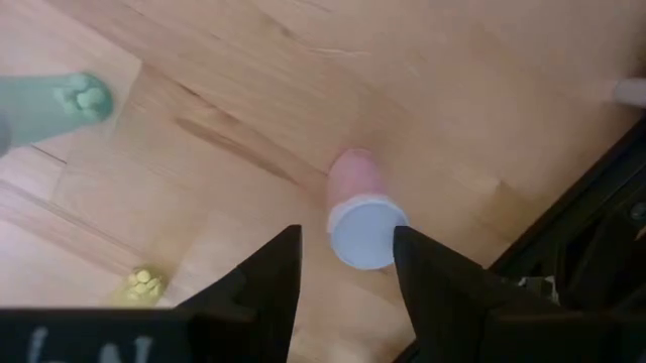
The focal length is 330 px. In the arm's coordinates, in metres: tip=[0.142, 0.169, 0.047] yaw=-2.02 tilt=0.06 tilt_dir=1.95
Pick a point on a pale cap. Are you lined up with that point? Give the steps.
Pale cap: at (359, 206)
Going straight down, the gripper lands at: (352, 235)
Error right in the image ~ 0.002 m
Error up in the image ~ 0.010 m
Image right, in the arm's axes = (cos(yaw), sin(yaw)) = (cos(-2.02), sin(-2.02)) = (-0.434, -0.901)
Image up, in the arm's axes = (-sin(yaw), cos(yaw)) = (0.901, -0.434)
Move = error right * image right + error up * image up = 0.002 * (-0.434, -0.901) + 0.010 * (0.901, -0.434) = (0.008, -0.006) m
Target = tip + move = (0.142, 0.169) + (0.008, -0.006) = (0.150, 0.163) m
Distance to move = sqrt(0.008**2 + (-0.006)**2) = 0.010 m
Lined up (within 0.02 m)? 0.010 < 0.02, so yes
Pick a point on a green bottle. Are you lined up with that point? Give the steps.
Green bottle: at (45, 106)
Going straight down, the gripper lands at: (352, 235)
Error right in the image ~ -0.114 m
Error up in the image ~ 0.038 m
Image right, in the arm's axes = (cos(yaw), sin(yaw)) = (cos(-2.02), sin(-2.02)) = (-0.434, -0.901)
Image up, in the arm's axes = (-sin(yaw), cos(yaw)) = (0.901, -0.434)
Move = error right * image right + error up * image up = -0.114 * (-0.434, -0.901) + 0.038 * (0.901, -0.434) = (0.084, 0.086) m
Target = tip + move = (0.142, 0.169) + (0.084, 0.086) = (0.226, 0.255) m
Distance to move = sqrt(0.084**2 + 0.086**2) = 0.120 m
Lined up (within 0.02 m)? 0.120 >= 0.02, so no
